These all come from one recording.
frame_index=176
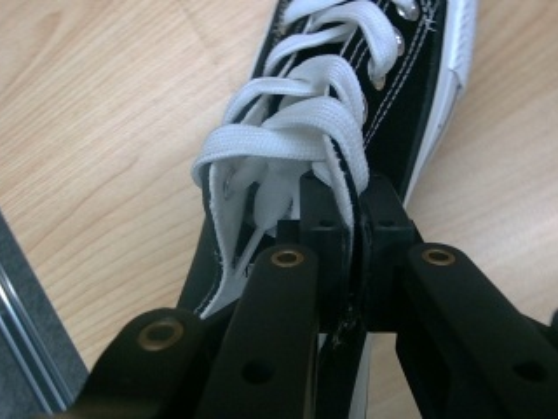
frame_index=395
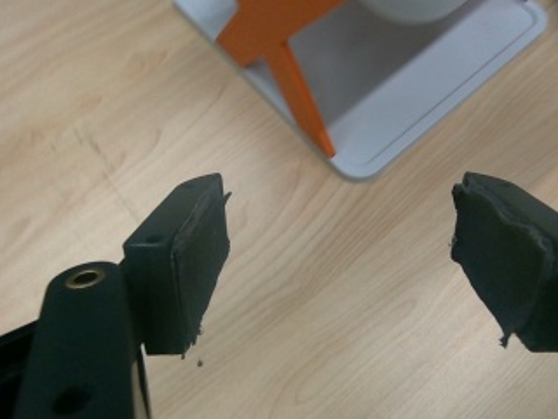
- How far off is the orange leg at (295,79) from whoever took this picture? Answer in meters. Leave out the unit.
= 0.260
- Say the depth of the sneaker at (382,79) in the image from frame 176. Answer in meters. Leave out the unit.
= 0.132
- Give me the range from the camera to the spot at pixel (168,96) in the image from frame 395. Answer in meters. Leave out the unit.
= 0.325
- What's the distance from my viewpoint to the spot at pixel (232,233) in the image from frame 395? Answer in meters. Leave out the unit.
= 0.283
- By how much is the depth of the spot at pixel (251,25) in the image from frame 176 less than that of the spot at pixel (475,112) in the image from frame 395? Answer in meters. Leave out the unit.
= 0.102
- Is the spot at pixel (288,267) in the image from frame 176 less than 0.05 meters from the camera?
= no
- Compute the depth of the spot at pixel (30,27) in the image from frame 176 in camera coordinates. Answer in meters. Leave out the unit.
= 0.227
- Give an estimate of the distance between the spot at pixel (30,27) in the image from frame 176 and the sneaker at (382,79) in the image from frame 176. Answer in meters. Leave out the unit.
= 0.208
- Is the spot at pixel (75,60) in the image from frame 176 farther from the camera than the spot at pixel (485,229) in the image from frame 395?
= yes
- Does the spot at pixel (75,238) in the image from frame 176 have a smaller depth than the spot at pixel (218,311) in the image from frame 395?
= yes
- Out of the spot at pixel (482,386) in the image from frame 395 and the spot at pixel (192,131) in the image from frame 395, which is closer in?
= spot at pixel (482,386) in the image from frame 395
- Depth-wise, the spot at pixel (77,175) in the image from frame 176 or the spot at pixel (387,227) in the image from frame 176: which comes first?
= spot at pixel (387,227) in the image from frame 176
